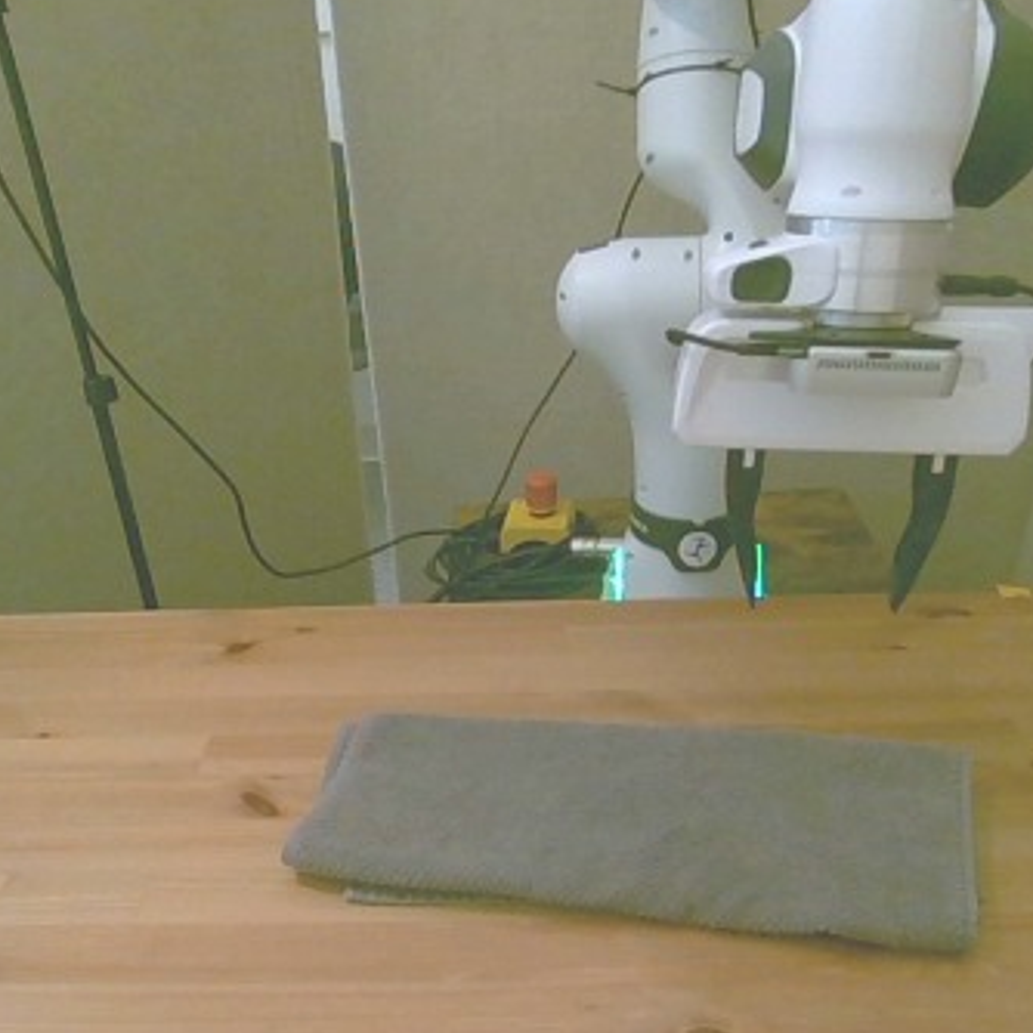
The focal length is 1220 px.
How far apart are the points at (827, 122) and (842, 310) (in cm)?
9.1
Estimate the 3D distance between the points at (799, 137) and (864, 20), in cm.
6.5
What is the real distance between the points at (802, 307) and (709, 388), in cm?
6.6
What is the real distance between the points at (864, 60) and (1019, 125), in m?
0.14
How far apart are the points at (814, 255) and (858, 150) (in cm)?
5.2
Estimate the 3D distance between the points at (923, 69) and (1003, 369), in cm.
16.2
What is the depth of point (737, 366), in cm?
67.5
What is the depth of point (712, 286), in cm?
64.4
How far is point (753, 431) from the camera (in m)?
0.69
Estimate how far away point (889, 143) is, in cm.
59.7
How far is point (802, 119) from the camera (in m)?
0.62
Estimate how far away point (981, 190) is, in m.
0.70
